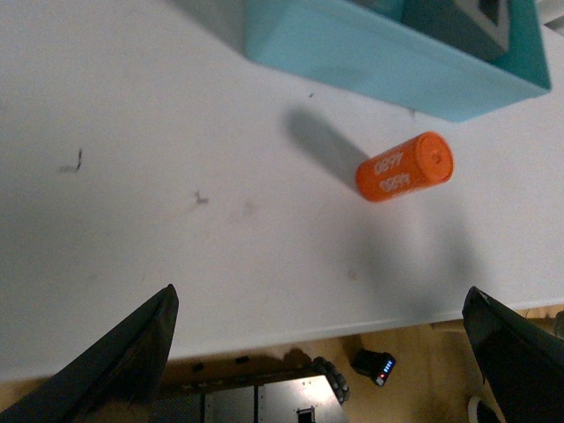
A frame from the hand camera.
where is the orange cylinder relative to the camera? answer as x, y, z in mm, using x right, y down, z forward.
111, -43, 281
